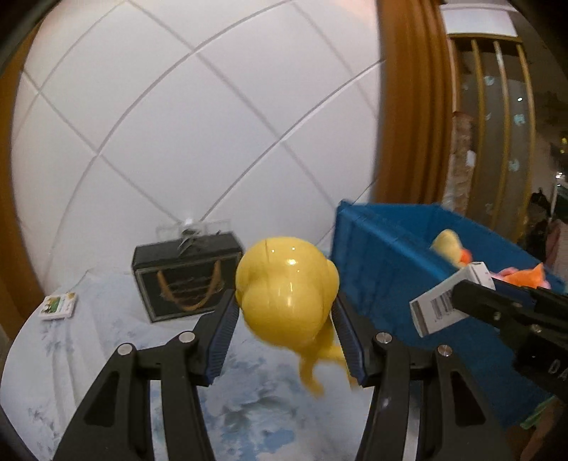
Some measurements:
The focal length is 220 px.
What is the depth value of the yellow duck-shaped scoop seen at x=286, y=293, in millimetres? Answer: roughly 80 millimetres
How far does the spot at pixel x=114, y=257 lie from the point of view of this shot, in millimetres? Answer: roughly 595 millimetres
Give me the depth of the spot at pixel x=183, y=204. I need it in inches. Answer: roughly 25.1 inches
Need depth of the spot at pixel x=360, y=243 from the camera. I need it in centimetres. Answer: roughly 42.6 centimetres
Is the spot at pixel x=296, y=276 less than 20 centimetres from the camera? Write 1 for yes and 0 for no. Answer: 1
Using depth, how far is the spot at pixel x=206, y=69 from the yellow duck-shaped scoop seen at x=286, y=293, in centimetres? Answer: roughly 70.9 centimetres
